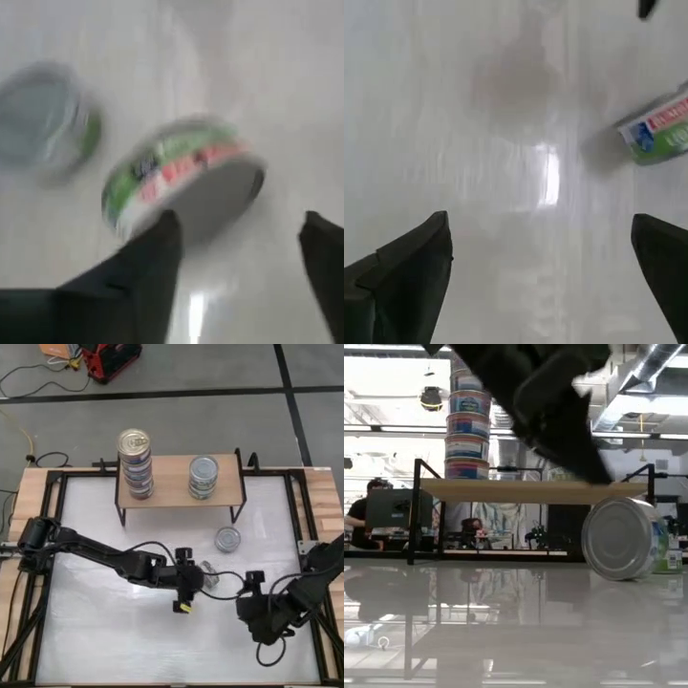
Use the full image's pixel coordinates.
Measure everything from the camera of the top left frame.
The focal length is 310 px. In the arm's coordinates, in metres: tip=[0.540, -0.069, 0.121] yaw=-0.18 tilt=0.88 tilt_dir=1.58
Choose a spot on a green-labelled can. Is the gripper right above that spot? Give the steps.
Green-labelled can: at (184, 177)
Spot straight below the gripper: (261, 278)
Error right in the image ≈ -0.023 m
Error up in the image ≈ 0.027 m
Image right, in the arm's axes = (cos(yaw), sin(yaw)) = (cos(-0.18), sin(-0.18)) = (0.984, -0.179)
Image up, in the arm's axes = (-sin(yaw), cos(yaw)) = (0.179, 0.984)
Move = error right × image right + error up × image up = -0.023 × (0.984, -0.179) + 0.027 × (0.179, 0.984) = (-0.018, 0.031) m
Goal = tip + move = (0.540, -0.069) + (-0.018, 0.031) = (0.522, -0.038) m
Distance to move = √((-0.018)² + 0.031²) = 0.036 m
Lined up (within 0.02 m)? 0.036 ≥ 0.02, so no
